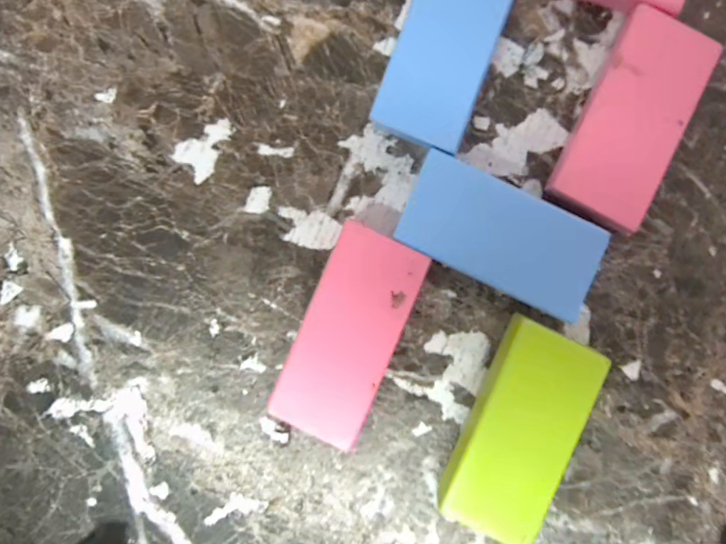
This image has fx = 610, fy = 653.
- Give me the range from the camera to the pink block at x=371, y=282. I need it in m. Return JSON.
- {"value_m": 0.183}
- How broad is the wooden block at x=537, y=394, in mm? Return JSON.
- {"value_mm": 32}
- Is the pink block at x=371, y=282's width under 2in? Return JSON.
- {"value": true}
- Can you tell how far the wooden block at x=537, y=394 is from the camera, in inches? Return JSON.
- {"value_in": 7.1}
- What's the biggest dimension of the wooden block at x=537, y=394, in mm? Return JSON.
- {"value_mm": 59}
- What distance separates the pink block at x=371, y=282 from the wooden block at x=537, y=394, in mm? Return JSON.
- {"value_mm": 59}
